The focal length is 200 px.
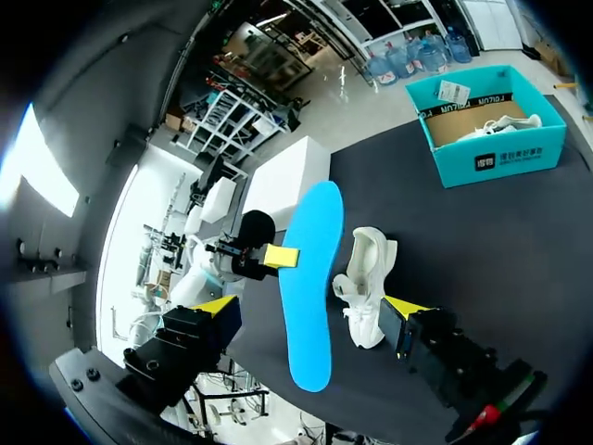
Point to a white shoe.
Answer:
(509, 121)

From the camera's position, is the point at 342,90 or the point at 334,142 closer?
the point at 334,142

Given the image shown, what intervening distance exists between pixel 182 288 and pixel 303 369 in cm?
31.0

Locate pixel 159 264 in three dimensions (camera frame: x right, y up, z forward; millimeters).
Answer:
(-3315, -801, 3289)

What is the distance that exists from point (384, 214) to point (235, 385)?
81.72 inches

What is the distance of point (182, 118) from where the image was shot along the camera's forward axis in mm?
3212

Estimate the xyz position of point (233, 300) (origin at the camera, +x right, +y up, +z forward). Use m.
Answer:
(-0.044, -0.041, 0.098)

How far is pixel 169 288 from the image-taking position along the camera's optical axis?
3.29 meters

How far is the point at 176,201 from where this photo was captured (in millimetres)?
3683

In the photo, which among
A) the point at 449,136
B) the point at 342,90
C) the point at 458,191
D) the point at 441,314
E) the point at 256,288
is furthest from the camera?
the point at 342,90

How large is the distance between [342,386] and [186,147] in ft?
17.62

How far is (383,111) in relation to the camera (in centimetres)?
177.0

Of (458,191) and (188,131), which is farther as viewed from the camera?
(188,131)

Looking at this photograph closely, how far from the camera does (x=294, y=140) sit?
2906 mm

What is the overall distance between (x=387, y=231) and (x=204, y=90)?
3.58m

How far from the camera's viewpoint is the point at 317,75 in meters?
3.56

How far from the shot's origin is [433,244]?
395 mm

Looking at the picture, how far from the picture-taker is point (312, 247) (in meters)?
0.21
